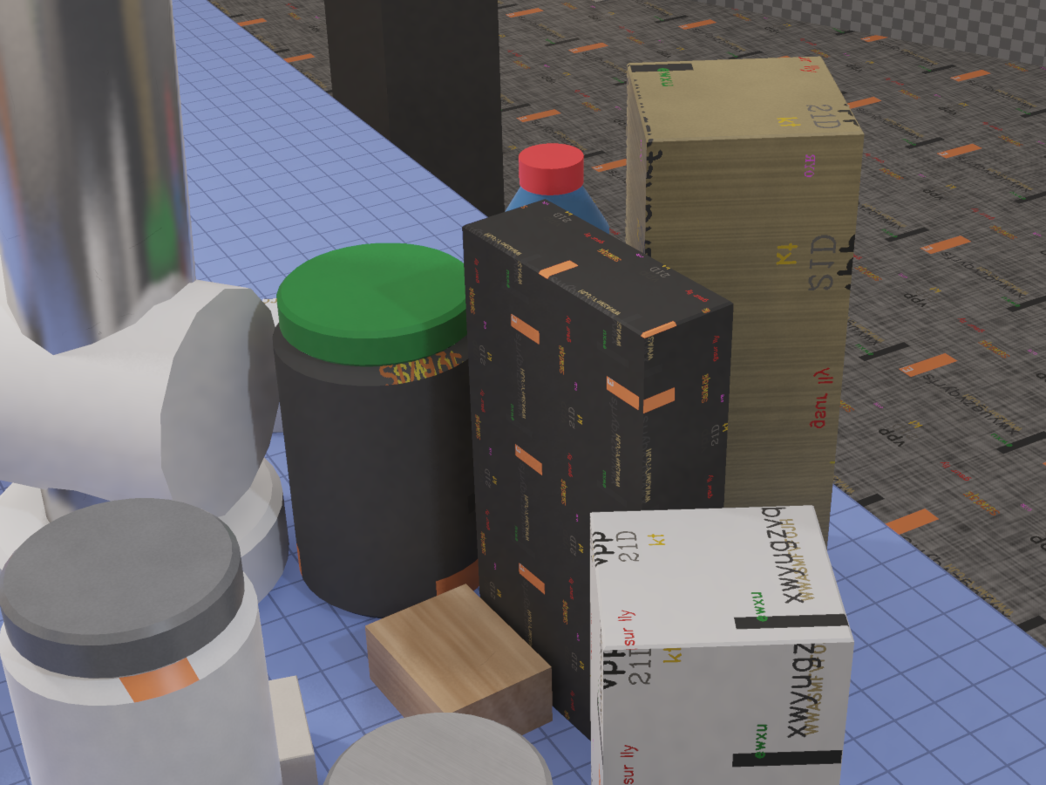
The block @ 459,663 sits 597 millimetres from the camera.
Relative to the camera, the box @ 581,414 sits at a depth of 528 millimetres.
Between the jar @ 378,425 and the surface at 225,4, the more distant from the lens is the surface at 225,4.
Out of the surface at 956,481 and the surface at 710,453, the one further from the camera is the surface at 956,481.
